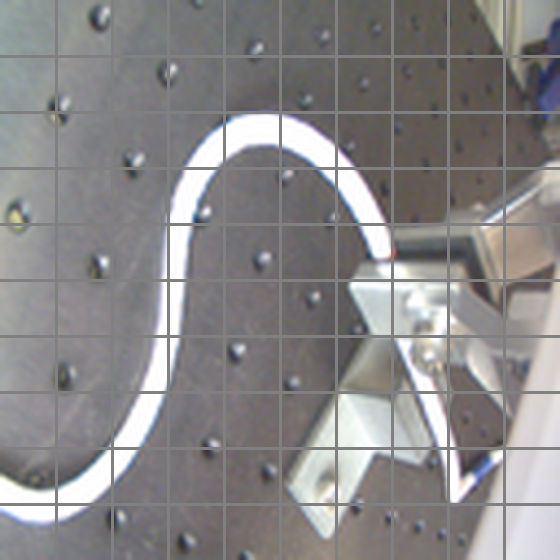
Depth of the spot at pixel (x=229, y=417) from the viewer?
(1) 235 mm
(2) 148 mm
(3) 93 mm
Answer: (2) 148 mm
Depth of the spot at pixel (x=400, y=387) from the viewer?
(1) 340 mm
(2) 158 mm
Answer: (2) 158 mm
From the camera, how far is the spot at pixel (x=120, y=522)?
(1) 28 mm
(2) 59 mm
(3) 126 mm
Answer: (3) 126 mm
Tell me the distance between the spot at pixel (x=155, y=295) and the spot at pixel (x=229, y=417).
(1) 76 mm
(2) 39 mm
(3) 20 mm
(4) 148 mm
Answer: (2) 39 mm
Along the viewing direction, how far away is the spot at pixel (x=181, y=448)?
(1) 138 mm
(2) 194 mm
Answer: (1) 138 mm
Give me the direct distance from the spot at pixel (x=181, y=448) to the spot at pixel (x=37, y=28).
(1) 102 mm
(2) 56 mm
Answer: (1) 102 mm
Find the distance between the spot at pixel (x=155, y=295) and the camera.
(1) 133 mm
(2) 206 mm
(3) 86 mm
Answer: (1) 133 mm
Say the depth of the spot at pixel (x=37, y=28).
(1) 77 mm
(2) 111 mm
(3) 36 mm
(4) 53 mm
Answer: (2) 111 mm
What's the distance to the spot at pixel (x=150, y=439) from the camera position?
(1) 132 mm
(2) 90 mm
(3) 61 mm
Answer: (1) 132 mm
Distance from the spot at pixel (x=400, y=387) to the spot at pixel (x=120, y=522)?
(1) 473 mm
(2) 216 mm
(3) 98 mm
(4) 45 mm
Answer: (3) 98 mm
